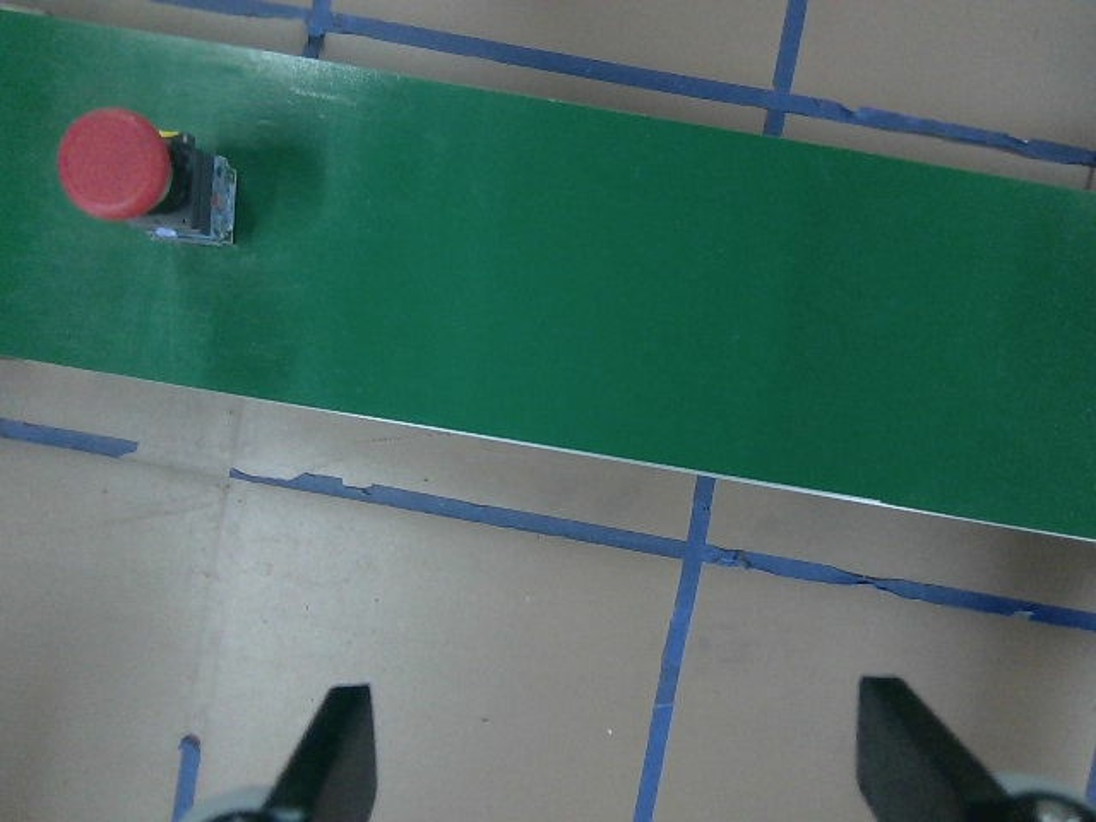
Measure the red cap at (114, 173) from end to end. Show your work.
True span ≈ 3.8 cm
Edges: (114, 108), (114, 220)
Apparent span = 220 - 108 = 112 px
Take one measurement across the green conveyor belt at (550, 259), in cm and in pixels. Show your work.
True span ≈ 14.6 cm
Edges: (520, 438), (576, 107)
Apparent span = √((576 - 520)² + (438 - 107)²) = 336 px
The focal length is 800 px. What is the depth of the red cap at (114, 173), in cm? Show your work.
Depth = focal length · true span / apparent span = 800 · 3.8 / 112 = 27.1 cm
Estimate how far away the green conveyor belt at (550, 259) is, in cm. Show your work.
Depth = focal length · true span / apparent span = 800 · 14.6 / 336 = 34.8 cm
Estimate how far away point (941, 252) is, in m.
0.349
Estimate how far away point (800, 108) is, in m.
0.413
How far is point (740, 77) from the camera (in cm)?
41.3
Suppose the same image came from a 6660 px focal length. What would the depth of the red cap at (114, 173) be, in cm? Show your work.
Depth = focal length · true span / apparent span = 6660 · 3.8 / 112 = 226.0 cm
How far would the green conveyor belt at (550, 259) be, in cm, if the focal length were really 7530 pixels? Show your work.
Depth = focal length · true span / apparent span = 7530 · 14.6 / 336 = 327.2 cm
